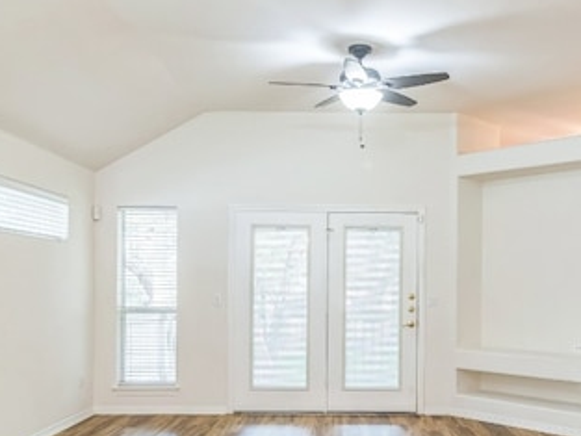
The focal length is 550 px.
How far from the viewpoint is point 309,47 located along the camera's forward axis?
4.17 m

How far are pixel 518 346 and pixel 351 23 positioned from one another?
3466 mm

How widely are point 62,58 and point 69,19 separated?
409mm

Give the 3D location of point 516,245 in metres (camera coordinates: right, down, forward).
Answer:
(2.32, 0.28, 5.32)

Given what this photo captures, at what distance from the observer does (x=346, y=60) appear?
3959 mm

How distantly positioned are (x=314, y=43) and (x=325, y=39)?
10 centimetres

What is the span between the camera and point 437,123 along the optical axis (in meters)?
5.60

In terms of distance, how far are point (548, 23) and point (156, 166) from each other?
3886 mm

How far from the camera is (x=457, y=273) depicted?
534cm

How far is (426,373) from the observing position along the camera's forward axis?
208 inches

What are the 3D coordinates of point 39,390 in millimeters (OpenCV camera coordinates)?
(-2079, 1485, 4848)

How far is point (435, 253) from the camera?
214 inches

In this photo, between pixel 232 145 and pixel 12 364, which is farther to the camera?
pixel 232 145

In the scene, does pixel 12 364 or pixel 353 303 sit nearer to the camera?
pixel 12 364

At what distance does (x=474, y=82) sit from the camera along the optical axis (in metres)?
4.68

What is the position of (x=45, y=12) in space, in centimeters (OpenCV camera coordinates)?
(-134, -113, 352)

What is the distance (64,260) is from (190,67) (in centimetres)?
213

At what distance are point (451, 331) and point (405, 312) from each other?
0.51 meters

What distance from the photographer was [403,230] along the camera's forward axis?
18.2 feet

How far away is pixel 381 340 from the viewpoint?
5438 millimetres
